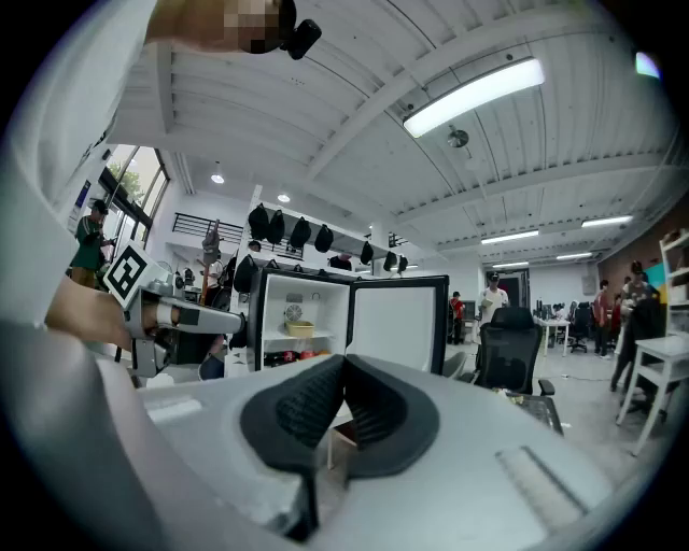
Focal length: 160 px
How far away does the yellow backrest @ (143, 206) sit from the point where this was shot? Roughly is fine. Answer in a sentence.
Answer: I'd need a view that shows the yellow backrest, and this one doesn't.
Depth estimate for the spot at (376, 293), please. Roughly is fine. Answer in a sentence.
Answer: In camera coordinates, the spot at (376, 293) has a depth of 0.6 m.
Could you estimate how far the container @ (299, 329) is from the camera? Roughly is fine. Tell me briefly.
Answer: The container @ (299, 329) is at a depth of 0.6 m.
Am I right that the spot at (242, 209) is closer to the camera than the spot at (278, 298), or not?
Answer: no
